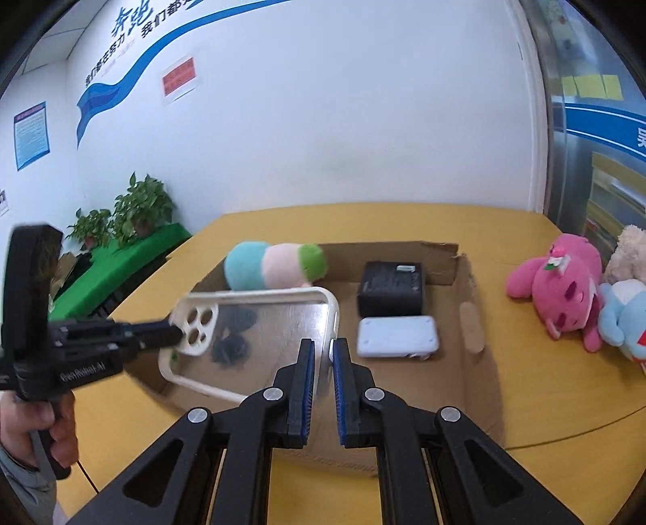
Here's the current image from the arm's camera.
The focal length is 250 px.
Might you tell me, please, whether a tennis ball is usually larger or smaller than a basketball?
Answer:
A tennis ball is smaller than a basketball.
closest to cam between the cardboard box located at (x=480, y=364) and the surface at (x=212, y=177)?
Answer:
cardboard box located at (x=480, y=364)
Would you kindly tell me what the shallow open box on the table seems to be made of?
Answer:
It seems to be made of brown cardboard.
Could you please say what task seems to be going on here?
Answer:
Moving items in or out of a box with grippers
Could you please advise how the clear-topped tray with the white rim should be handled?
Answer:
Grip its rim gently and keep it level
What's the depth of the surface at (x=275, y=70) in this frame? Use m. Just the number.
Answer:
0.639
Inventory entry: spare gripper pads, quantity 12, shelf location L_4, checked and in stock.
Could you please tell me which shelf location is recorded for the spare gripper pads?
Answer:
Shelf location L_4
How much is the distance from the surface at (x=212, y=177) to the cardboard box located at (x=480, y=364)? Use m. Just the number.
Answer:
1.151
